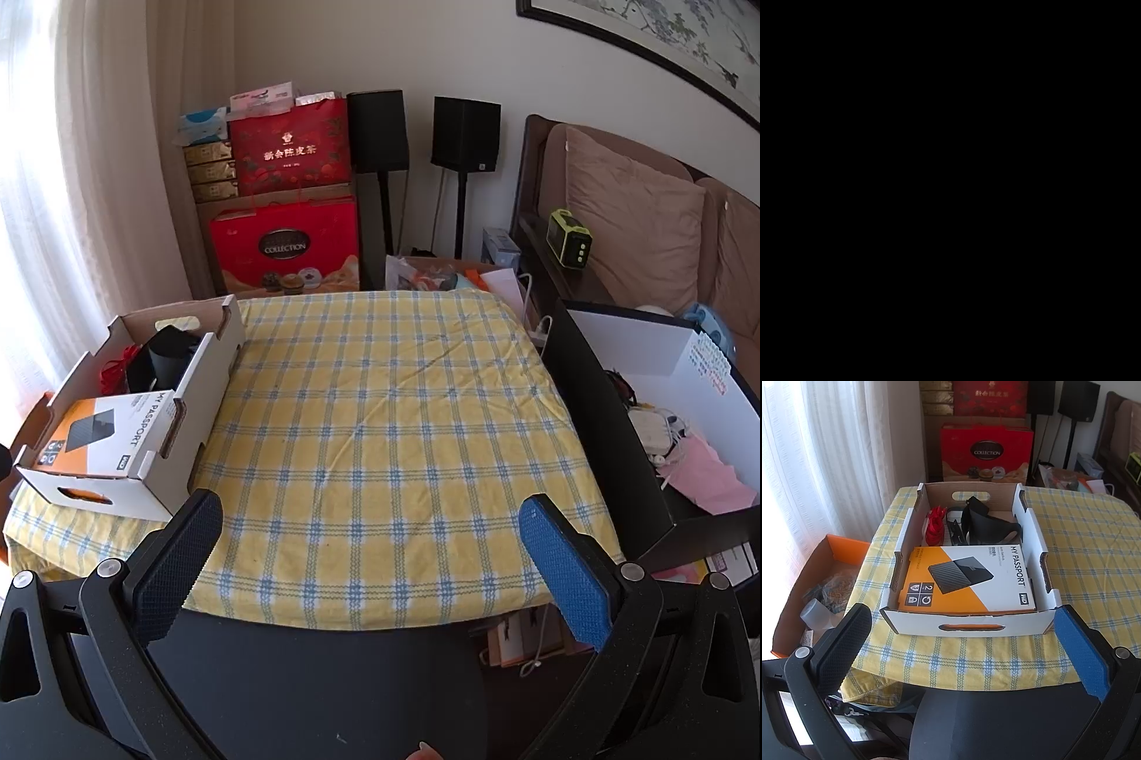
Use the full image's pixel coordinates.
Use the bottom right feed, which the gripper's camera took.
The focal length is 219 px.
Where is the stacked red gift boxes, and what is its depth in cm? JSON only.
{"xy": [986, 452], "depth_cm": 71.9}
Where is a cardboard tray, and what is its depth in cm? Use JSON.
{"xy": [971, 627], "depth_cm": 21.6}
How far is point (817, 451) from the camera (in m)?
0.355
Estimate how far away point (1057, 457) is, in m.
1.097
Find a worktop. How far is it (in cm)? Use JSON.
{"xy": [1098, 563], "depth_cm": 31.6}
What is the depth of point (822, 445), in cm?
35.4
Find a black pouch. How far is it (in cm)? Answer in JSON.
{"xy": [988, 527], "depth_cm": 32.0}
